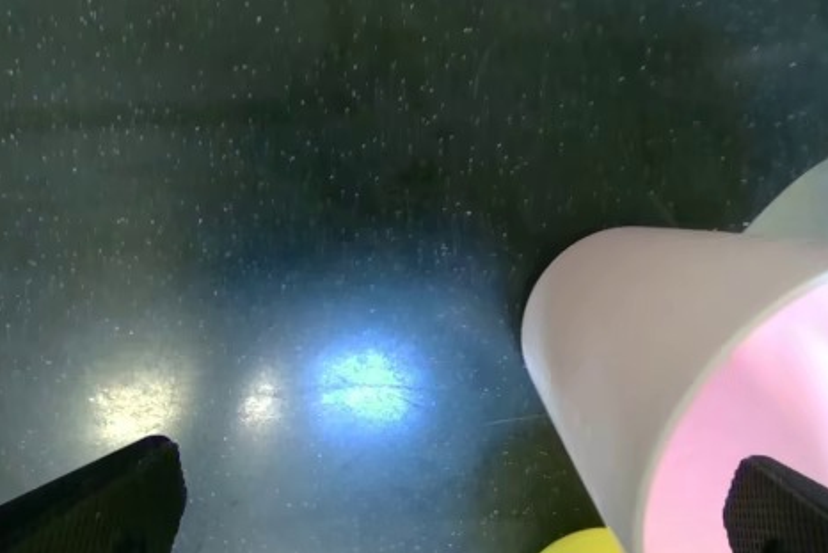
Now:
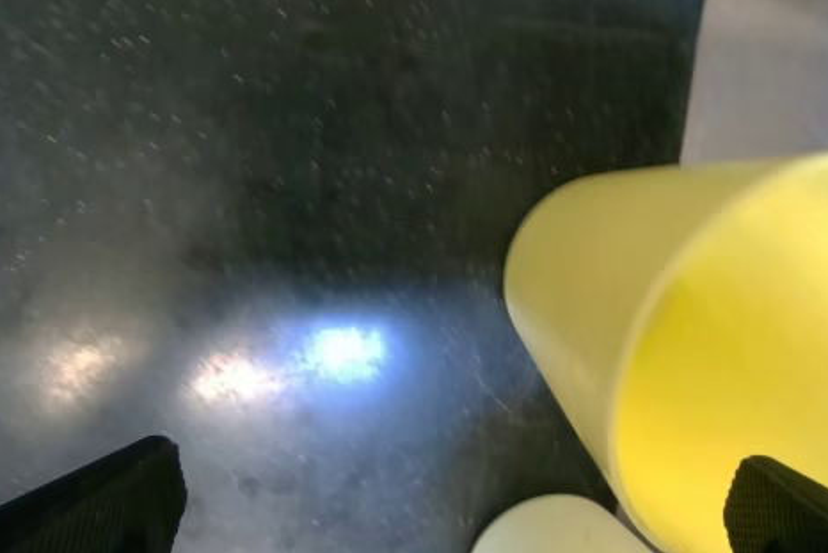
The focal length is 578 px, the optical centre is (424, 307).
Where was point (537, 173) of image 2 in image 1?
[531, 510]
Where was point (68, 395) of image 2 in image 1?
out of view
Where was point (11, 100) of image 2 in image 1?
out of view
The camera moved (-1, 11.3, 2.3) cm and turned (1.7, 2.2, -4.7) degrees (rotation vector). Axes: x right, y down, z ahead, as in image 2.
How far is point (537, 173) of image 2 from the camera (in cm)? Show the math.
Match in image 1: (531, 510)
Lens distortion: small
With the camera's turn undone = (531, 510) rotated by (-1.7, -2.2, 4.7) degrees = (492, 535)
Disparity in y = 535 - 173 = 362 px
Pixels from centre = 535 - 307 = 228 px
Depth = (focal length · move down - pixels from centre · move ahead) / disparity = (578 · 11.3 - 228 · 2.3) / 362 = (6531.4 - 524.4) / 362 = 6007 / 362 = 16.6 cm
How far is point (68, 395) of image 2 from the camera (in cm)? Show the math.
Match in image 1: out of view, so can't triangulate
Depth by eye ≈ 14.7 cm
